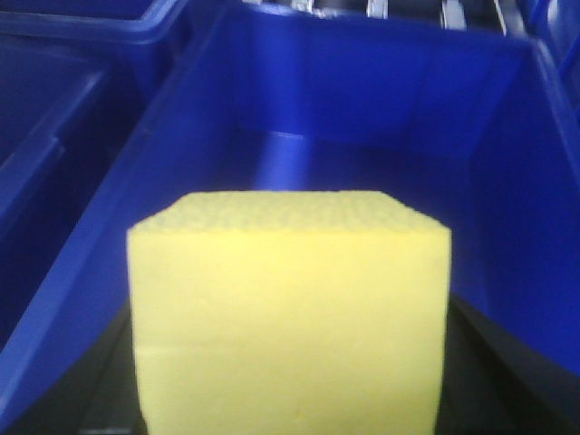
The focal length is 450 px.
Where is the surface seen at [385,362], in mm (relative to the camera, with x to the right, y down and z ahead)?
(17, 29, 83)

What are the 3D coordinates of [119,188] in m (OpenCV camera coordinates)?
(-0.117, -0.010, 0.309)

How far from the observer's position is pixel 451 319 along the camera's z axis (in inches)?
3.93

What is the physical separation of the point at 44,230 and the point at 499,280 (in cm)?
40.2

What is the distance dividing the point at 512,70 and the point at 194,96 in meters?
0.33

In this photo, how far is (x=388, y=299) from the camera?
0.08 meters

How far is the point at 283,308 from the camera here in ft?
0.26

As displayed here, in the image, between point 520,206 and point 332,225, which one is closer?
point 332,225

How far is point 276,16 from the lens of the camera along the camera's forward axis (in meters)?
0.48

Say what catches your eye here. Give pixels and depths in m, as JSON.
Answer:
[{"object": "block", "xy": [290, 309], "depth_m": 0.080}, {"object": "bin", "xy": [381, 101], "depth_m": 0.527}]

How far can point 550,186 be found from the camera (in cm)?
37.1

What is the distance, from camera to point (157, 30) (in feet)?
1.34

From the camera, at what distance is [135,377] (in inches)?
3.34

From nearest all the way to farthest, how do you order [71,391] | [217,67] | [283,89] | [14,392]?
1. [71,391]
2. [14,392]
3. [217,67]
4. [283,89]

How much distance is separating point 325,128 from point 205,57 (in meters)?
0.19

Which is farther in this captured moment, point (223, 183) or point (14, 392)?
point (223, 183)

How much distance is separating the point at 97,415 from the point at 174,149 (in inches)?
12.91

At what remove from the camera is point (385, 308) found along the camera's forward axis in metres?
0.08
